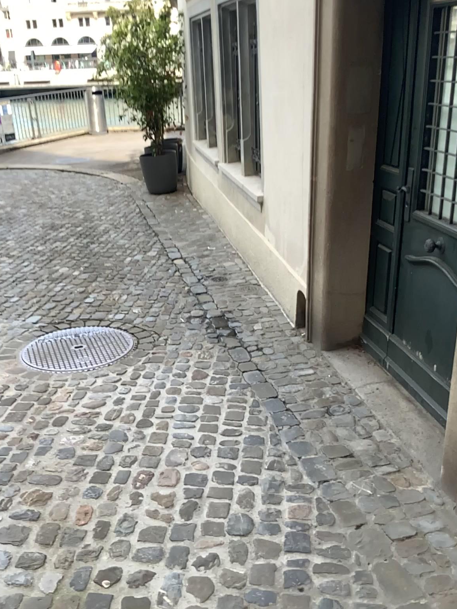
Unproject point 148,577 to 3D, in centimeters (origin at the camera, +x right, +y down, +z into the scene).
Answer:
(-27, 91, 205)

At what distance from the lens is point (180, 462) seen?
270 cm

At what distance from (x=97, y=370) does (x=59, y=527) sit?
4.51 ft

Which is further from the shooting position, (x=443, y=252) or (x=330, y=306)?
(x=330, y=306)

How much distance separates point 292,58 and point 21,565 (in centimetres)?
320

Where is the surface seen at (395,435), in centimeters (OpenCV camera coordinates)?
(76, 60, 286)

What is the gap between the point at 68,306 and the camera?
15.2 feet

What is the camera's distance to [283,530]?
7.47ft

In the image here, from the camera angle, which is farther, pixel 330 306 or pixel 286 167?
pixel 286 167

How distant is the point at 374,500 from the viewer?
7.96ft

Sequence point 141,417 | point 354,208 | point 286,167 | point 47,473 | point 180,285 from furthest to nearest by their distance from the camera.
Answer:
point 180,285 → point 286,167 → point 354,208 → point 141,417 → point 47,473

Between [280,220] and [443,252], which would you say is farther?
[280,220]

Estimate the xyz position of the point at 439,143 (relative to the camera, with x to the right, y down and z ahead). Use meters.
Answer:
(0.91, -0.69, 2.72)

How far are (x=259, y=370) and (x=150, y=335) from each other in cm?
88

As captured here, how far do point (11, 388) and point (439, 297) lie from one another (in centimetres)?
227

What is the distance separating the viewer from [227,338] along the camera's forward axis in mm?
3985

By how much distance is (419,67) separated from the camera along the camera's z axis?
2.80 meters

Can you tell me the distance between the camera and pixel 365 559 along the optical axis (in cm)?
212

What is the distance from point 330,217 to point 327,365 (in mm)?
832

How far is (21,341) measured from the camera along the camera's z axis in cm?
402

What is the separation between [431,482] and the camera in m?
2.52

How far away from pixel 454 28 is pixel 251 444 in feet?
6.39

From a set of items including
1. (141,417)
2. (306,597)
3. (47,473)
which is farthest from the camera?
(141,417)
